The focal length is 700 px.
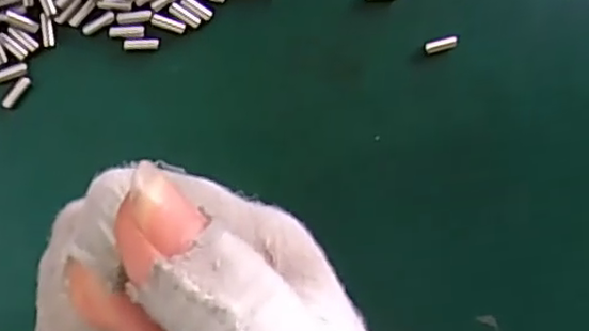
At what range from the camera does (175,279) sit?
13.4cm

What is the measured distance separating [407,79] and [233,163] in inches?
3.11

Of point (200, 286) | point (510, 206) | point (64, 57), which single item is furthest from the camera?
point (510, 206)

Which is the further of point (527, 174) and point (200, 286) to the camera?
point (527, 174)

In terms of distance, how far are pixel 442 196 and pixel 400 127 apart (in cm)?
3.4

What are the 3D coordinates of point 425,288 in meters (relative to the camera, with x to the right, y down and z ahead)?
(0.054, 0.051, 0.290)

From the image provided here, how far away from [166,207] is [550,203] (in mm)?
212

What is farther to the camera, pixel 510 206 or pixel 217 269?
pixel 510 206

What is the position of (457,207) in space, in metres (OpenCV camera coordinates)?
(0.068, 0.018, 0.293)

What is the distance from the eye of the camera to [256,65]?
0.913ft

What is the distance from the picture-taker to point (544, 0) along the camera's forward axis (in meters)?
0.30

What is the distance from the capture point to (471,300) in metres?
0.29

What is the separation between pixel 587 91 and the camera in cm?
30.0

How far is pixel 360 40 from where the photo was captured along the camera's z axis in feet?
0.93

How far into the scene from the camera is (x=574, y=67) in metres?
0.30

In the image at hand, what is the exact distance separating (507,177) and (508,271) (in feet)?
0.13

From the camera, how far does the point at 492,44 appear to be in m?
0.29

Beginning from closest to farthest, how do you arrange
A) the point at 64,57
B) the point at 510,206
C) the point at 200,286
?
the point at 200,286, the point at 64,57, the point at 510,206

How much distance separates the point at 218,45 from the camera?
0.28 m

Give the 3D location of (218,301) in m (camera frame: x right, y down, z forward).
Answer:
(-0.015, 0.026, 0.135)

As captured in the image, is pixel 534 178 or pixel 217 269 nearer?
pixel 217 269

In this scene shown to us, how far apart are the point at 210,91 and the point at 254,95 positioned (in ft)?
0.06

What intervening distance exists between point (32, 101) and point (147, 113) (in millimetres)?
44
